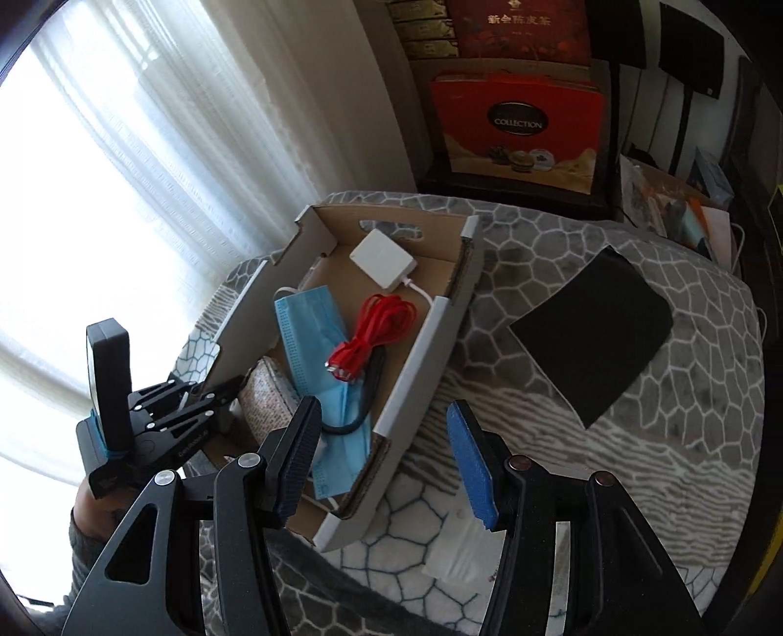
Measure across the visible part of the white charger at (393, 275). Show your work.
True span ≈ 3.9 cm
Endpoints: (381, 288), (412, 257)
Span in pixels = √((412 − 381)² + (288 − 257)²) = 44 px
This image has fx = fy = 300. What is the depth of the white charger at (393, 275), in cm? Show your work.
Depth = focal length × true span / span in pixels = 300 × 3.9 / 44 = 26.6 cm
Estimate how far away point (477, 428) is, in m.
0.093
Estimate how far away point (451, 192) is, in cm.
62.6
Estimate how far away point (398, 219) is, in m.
0.260
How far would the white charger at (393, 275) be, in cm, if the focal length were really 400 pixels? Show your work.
Depth = focal length × true span / span in pixels = 400 × 3.9 / 44 = 35.5 cm
